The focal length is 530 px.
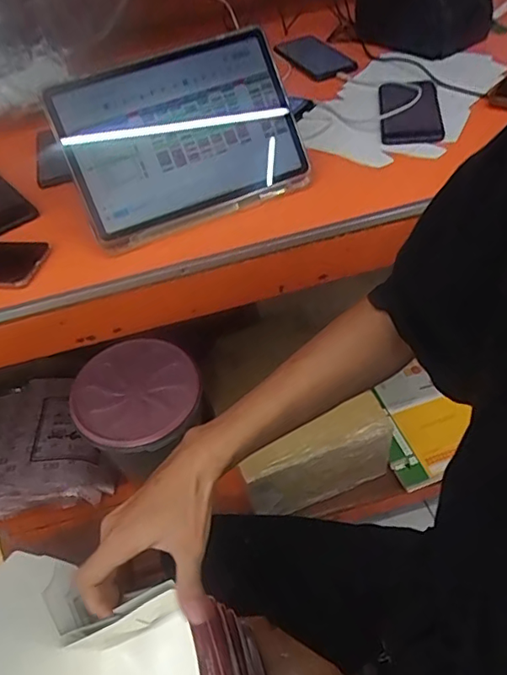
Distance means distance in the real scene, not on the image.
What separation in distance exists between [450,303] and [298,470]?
1.957 ft

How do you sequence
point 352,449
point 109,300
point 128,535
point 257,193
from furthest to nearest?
point 352,449
point 257,193
point 109,300
point 128,535

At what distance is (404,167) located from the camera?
673 millimetres

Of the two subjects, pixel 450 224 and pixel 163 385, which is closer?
pixel 450 224

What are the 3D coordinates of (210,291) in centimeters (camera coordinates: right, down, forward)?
(-4.7, -4.8, 58.1)

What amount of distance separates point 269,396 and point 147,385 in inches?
22.77

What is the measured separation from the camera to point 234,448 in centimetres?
44.6

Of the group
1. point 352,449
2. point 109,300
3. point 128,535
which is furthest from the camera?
point 352,449

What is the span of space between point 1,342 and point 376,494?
30.01 inches

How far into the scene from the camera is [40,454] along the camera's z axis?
3.509ft

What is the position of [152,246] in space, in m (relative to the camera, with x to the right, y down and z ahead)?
(-0.109, -0.098, 0.590)

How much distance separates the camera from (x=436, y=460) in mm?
1048

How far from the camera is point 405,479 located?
1.046 meters

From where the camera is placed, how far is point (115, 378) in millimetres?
1023

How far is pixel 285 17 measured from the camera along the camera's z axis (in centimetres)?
100.2

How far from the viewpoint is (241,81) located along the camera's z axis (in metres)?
0.612

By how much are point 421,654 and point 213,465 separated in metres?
0.233

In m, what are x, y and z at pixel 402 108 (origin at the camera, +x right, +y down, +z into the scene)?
(0.185, -0.284, 0.704)

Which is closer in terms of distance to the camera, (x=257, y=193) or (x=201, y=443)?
(x=201, y=443)

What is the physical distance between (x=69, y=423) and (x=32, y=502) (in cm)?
17.7

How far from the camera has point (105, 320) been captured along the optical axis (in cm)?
57.5

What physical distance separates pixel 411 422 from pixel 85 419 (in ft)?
2.109
